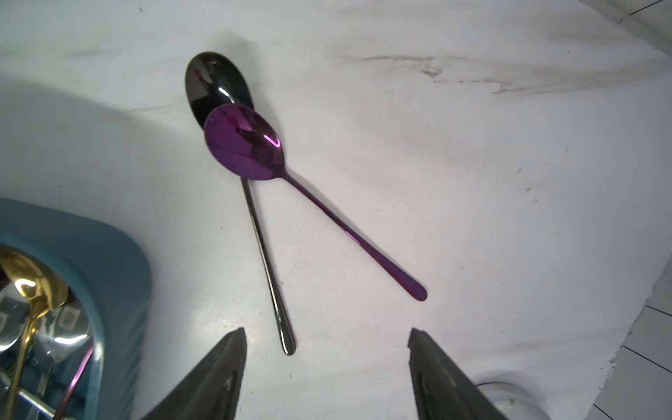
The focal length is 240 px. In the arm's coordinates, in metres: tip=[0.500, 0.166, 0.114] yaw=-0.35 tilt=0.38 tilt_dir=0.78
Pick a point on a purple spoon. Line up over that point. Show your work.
Purple spoon: at (241, 139)
Where the gripper would land: (308, 263)
Error right in the picture ≈ -0.043 m
Error up in the picture ≈ 0.085 m
Picture right, in the arm's axes = (cos(yaw), sin(yaw)) = (cos(-0.35), sin(-0.35)) = (0.939, -0.343)
Picture up, in the arm's axes = (-sin(yaw), cos(yaw)) = (0.343, 0.939)
Move = error right × picture right + error up × picture up = -0.043 × (0.939, -0.343) + 0.085 × (0.343, 0.939) = (-0.011, 0.095) m
Target = tip + move = (0.500, 0.166) + (-0.011, 0.095) = (0.489, 0.261) m
Length of the move = √((-0.011)² + 0.095²) = 0.096 m
Already lined up (within 0.02 m)? 0.096 ≥ 0.02, so no
